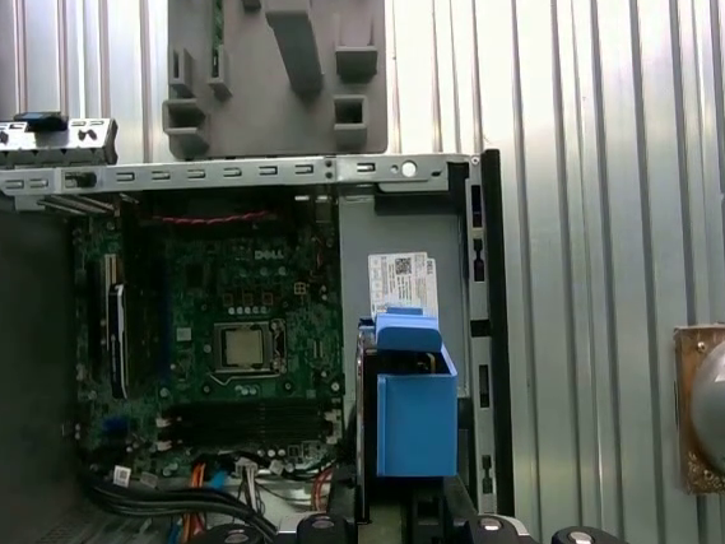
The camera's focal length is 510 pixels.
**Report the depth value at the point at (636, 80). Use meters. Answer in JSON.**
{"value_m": 0.491}

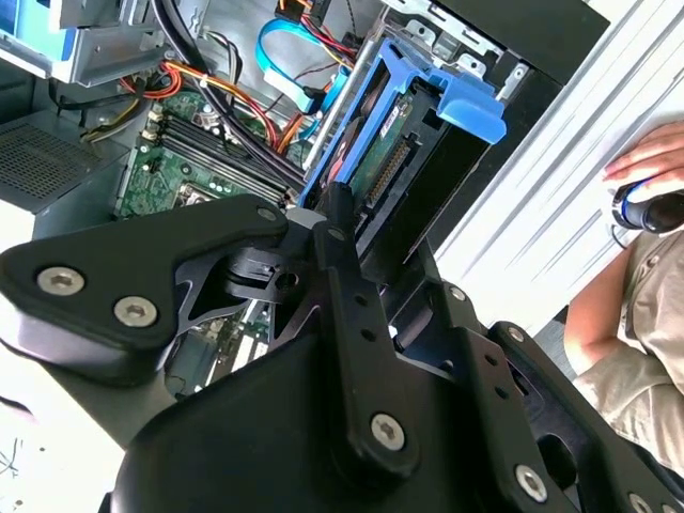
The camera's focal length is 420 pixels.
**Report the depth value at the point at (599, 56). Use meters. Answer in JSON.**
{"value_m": 0.379}

